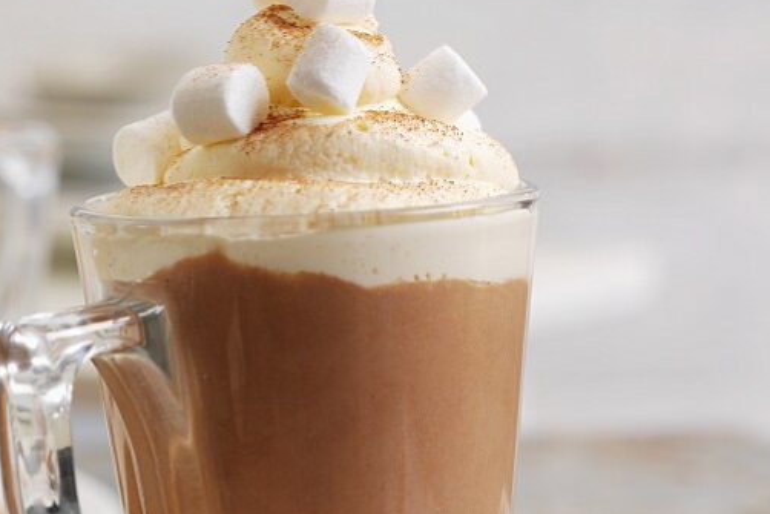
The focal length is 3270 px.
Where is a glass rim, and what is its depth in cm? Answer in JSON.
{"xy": [310, 217], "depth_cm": 56.4}
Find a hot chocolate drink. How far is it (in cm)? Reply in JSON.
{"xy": [292, 415], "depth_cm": 57.5}
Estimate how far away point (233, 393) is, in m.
0.58
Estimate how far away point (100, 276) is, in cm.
59.2
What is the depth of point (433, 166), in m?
0.59
